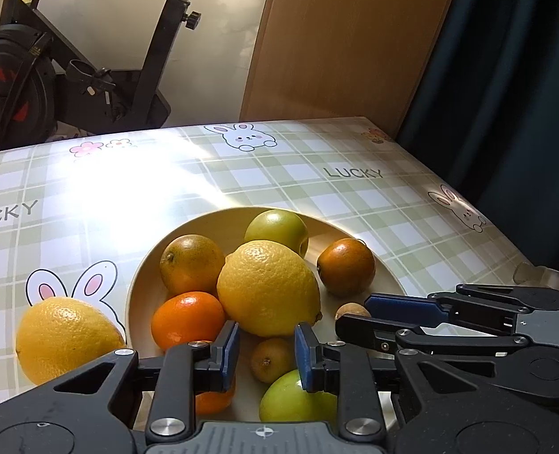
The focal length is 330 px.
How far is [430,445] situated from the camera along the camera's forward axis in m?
0.048

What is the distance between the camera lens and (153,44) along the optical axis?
757 millimetres

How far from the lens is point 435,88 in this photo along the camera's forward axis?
52.7 cm

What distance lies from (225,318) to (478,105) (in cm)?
54.3

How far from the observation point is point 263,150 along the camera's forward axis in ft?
1.306

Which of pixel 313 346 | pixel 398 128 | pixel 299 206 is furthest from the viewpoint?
pixel 398 128

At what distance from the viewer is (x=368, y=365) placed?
87 mm

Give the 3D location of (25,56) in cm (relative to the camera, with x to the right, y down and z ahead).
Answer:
(-74.8, -53.3, 67.7)

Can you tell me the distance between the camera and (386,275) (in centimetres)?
24.6

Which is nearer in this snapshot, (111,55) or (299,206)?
(299,206)

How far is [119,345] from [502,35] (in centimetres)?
65.4

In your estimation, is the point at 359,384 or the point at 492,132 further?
the point at 492,132

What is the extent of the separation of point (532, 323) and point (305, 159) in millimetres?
314

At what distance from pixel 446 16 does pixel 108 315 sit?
2.170ft

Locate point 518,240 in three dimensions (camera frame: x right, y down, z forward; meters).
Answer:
(0.371, 0.013, 0.417)

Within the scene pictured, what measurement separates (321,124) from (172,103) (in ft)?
2.965

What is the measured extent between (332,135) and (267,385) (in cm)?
39.6

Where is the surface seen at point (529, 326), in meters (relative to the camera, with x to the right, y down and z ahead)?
(0.139, 0.052, 0.138)

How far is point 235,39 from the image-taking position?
45.46 inches

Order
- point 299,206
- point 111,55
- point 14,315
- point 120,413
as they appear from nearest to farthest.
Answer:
point 120,413
point 14,315
point 299,206
point 111,55

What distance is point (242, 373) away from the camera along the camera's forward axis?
18.1 centimetres

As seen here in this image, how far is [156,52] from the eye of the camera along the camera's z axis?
0.775 metres
